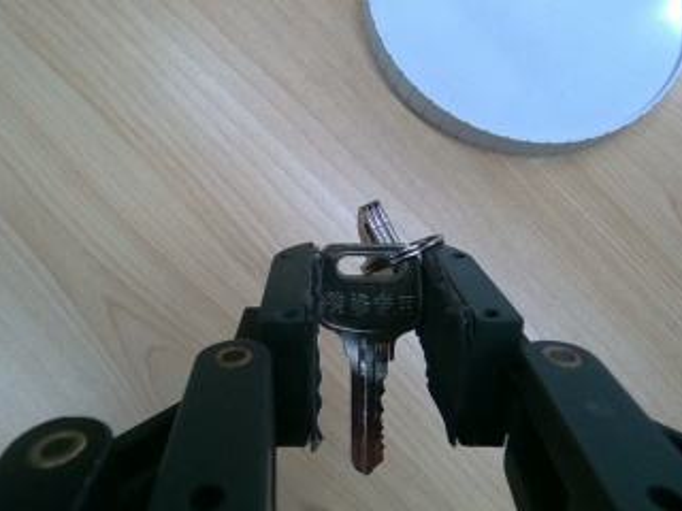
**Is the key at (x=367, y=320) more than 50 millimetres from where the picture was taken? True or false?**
true

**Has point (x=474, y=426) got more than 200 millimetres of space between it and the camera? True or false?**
false

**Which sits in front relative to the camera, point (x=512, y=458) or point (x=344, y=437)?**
point (x=512, y=458)

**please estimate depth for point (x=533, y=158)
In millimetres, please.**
235 millimetres

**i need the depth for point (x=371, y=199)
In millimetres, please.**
226 millimetres

